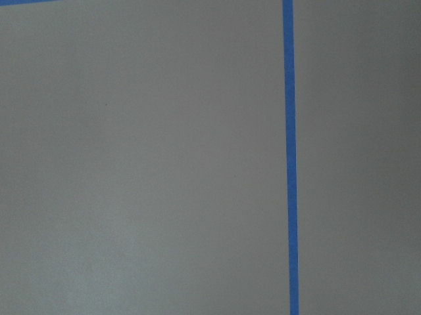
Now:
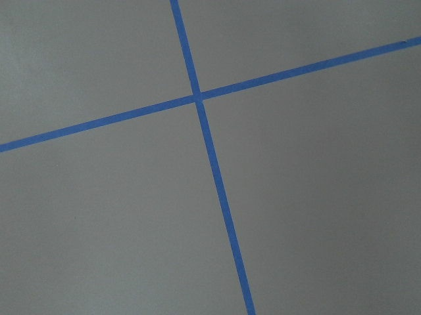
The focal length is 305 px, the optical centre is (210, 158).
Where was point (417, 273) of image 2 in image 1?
out of view
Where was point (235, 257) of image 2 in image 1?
[288, 186]
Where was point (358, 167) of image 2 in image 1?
out of view
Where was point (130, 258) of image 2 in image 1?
[165, 165]
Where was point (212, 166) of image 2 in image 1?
[285, 71]
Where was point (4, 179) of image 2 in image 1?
[22, 41]
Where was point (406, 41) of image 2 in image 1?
out of view
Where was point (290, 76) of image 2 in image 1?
out of view
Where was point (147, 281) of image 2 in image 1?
[179, 195]
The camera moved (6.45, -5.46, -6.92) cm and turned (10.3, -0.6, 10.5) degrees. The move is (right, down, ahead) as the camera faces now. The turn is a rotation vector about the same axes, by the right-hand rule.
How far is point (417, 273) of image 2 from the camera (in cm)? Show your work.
Same point in image 1: out of view, so can't triangulate
Depth by eye ≈ 38.0 cm
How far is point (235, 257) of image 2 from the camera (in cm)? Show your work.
Same point in image 1: (288, 186)
Lens distortion: small
Without the rotation = (288, 186) rotated by (-10.3, 0.6, -10.5) degrees = (303, 227)
Disparity in x = 303 − 235 = 68 px
Pixels from centre = 303 − 210 = 93 px
Depth = (focal length × move right − pixels from centre × move ahead) ÷ disparity = (305 × 6.45 − 93 × (-6.92)) ÷ 68 = (1967.25 − (-643.56)) ÷ 68 = 2610.81 ÷ 68 = 38.4 cm
